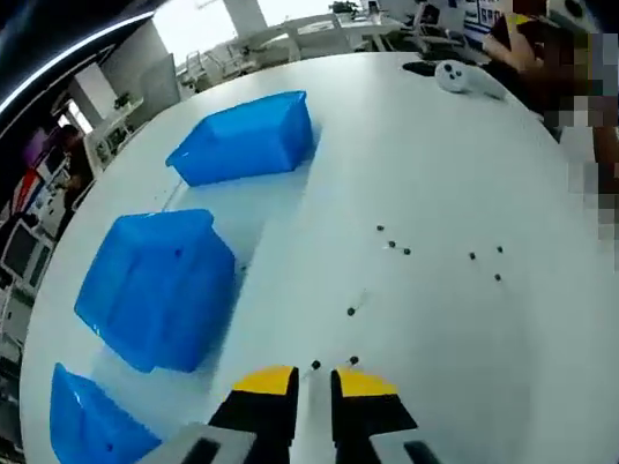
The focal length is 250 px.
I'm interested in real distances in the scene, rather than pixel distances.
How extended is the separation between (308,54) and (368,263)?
202.7 centimetres

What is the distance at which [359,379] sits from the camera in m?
0.088

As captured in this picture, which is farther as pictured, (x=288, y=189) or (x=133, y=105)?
(x=133, y=105)

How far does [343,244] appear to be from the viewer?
187mm

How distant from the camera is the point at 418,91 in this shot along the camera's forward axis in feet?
1.105

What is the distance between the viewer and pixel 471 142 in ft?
0.754

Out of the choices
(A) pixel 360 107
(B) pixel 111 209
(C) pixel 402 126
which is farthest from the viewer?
(B) pixel 111 209

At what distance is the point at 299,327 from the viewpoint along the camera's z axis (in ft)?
0.508

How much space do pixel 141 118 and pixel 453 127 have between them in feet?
13.162

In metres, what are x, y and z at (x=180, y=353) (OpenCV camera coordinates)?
(-0.089, 0.081, 0.135)

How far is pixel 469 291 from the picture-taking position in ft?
0.451

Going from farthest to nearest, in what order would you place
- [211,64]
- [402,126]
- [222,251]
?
1. [211,64]
2. [402,126]
3. [222,251]

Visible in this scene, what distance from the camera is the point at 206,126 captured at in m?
0.329

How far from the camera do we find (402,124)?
27.6 centimetres

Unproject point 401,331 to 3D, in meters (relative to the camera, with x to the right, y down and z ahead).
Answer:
(0.058, 0.061, 0.136)

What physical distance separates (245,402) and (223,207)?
0.712 feet

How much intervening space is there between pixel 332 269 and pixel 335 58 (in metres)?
0.680

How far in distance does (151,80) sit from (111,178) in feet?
3.123

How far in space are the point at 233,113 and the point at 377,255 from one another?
29.5 cm

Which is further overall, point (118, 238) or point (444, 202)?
point (118, 238)

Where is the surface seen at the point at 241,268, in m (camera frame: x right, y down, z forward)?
(-0.057, 0.030, 0.198)

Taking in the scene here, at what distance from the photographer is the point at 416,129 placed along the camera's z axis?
0.862 ft

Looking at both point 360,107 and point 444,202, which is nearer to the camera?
point 444,202
